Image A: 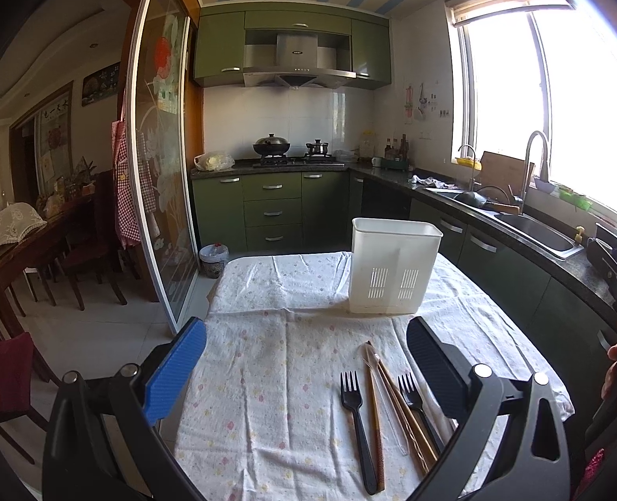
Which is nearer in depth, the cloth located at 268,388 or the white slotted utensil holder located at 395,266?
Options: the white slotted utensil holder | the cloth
the cloth
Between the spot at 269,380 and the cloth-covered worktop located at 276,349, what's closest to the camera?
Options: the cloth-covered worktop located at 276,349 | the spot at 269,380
the spot at 269,380
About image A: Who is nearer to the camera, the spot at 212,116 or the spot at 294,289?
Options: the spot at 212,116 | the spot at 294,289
the spot at 294,289
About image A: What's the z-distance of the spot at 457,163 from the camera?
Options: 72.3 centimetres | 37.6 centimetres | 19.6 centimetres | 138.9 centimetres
138.9 centimetres
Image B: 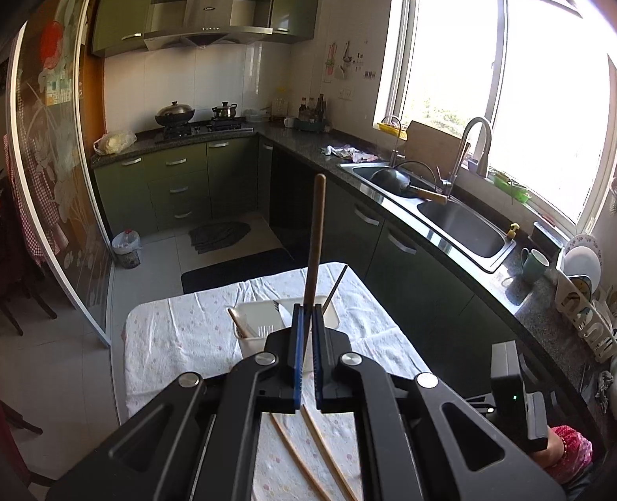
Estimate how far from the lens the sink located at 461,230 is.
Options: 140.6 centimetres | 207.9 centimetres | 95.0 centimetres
95.0 centimetres
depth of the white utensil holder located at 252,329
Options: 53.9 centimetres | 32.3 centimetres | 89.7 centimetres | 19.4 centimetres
32.3 centimetres
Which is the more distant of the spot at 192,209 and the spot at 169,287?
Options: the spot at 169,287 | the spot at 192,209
the spot at 192,209
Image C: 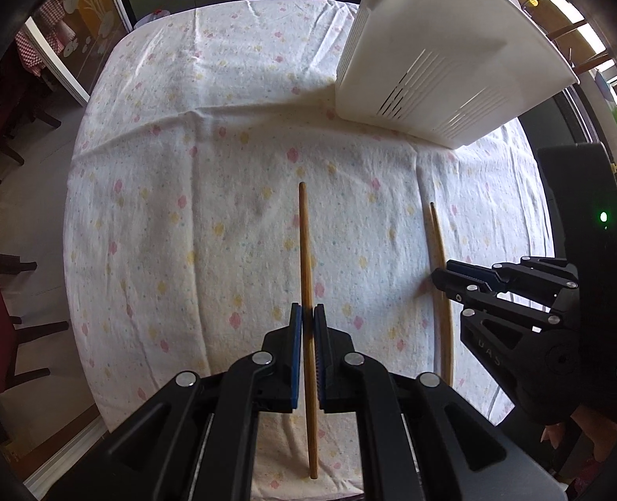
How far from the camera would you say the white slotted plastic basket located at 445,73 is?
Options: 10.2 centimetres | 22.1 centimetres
10.2 centimetres
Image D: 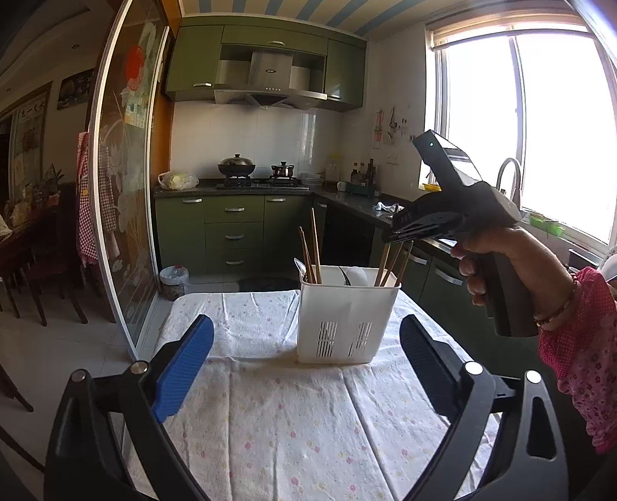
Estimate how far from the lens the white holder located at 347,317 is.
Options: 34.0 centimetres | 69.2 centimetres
34.0 centimetres
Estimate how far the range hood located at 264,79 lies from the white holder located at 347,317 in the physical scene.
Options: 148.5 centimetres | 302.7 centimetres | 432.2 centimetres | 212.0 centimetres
212.0 centimetres
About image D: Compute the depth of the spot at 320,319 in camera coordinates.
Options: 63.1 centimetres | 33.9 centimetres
33.9 centimetres
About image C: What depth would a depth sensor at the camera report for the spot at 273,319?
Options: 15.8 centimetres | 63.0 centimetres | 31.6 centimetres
15.8 centimetres
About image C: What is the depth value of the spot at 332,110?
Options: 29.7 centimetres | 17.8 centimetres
17.8 centimetres
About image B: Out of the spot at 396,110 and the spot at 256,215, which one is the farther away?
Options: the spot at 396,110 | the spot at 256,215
the spot at 256,215
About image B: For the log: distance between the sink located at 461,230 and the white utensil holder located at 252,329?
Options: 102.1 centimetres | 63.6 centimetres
102.1 centimetres
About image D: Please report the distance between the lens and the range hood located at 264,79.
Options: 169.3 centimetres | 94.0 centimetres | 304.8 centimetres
169.3 centimetres
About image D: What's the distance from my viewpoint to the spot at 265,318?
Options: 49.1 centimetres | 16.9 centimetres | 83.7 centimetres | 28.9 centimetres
49.1 centimetres
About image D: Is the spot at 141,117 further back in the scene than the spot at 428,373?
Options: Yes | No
Yes
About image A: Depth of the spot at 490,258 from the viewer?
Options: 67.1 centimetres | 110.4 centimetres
67.1 centimetres
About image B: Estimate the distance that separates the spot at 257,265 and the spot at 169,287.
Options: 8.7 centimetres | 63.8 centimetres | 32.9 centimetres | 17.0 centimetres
63.8 centimetres
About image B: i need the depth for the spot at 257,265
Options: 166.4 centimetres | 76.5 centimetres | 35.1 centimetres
166.4 centimetres
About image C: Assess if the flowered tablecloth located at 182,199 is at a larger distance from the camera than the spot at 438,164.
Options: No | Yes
No
